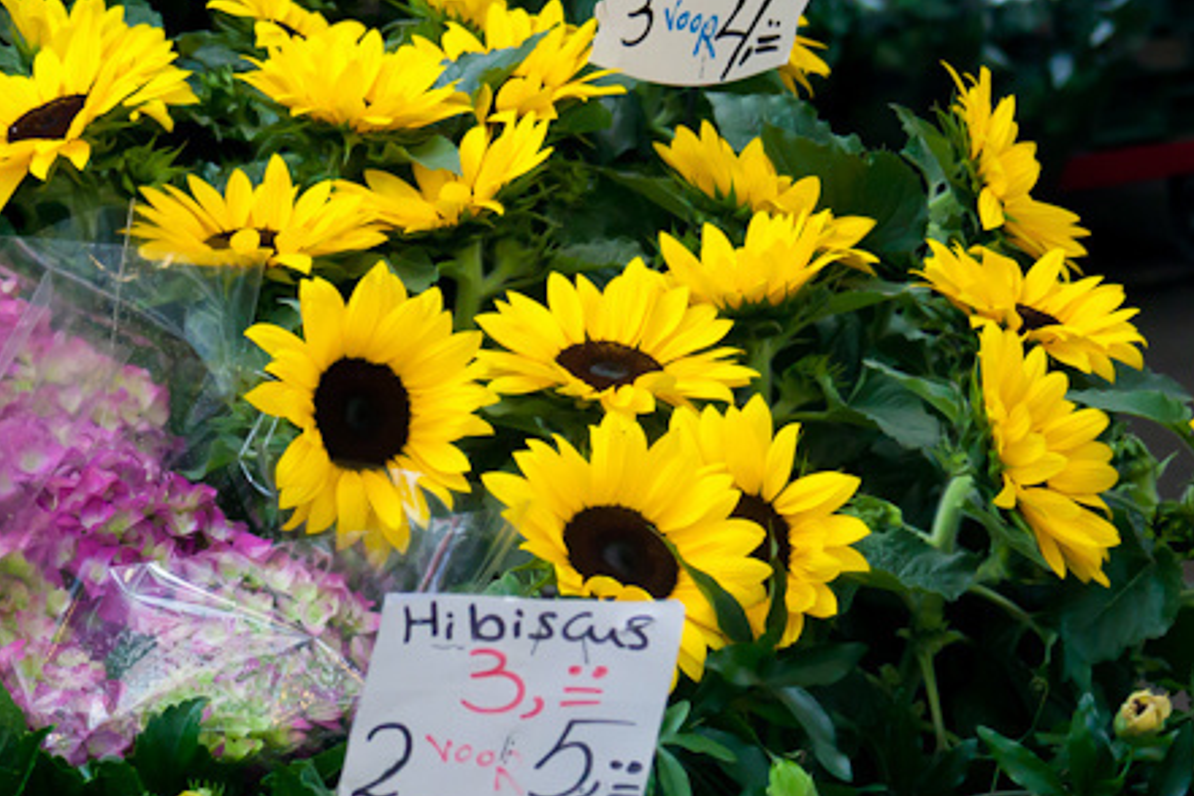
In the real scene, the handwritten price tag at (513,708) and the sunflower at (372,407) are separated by 0.3 m, point to point.
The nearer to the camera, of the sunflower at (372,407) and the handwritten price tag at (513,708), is the handwritten price tag.
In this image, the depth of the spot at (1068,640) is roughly 1.5 m.
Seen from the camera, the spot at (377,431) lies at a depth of 1.5 m.
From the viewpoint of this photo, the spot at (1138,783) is 1.4 m away.
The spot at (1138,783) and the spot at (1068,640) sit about 0.1 m from each other.
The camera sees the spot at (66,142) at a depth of 1.6 m.
